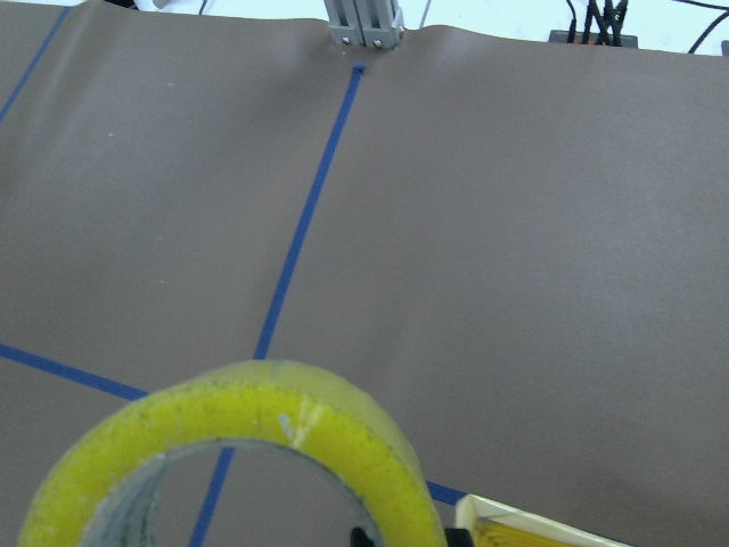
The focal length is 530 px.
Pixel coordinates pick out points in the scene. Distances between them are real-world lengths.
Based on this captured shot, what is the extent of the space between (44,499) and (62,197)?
49.4 cm

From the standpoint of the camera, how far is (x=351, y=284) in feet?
1.413

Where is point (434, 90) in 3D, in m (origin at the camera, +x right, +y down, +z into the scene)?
(0.066, -0.170, 0.494)

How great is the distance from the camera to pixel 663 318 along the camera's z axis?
0.373 metres

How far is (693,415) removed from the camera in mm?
345

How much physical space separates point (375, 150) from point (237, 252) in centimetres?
15.4

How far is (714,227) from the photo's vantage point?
392 mm

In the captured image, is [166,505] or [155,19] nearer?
[166,505]

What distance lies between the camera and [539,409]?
36.4 centimetres

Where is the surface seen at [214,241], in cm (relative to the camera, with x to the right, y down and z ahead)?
(-13.5, -2.8, 47.4)

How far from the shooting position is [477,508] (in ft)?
1.005

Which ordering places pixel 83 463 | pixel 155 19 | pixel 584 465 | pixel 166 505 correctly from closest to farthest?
1. pixel 83 463
2. pixel 584 465
3. pixel 166 505
4. pixel 155 19

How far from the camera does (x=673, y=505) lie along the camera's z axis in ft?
1.070

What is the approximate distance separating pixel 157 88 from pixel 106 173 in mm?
112

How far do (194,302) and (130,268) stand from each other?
78mm

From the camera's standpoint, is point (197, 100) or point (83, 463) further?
point (197, 100)

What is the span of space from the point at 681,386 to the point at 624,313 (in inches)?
2.35

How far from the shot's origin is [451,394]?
379 mm

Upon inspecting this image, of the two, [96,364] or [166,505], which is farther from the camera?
[96,364]

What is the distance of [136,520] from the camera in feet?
0.456

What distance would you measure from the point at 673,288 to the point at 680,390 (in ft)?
0.242

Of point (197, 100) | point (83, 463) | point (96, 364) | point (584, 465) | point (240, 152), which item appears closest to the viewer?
point (83, 463)

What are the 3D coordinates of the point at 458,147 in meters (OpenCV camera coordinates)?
(0.083, -0.110, 0.464)
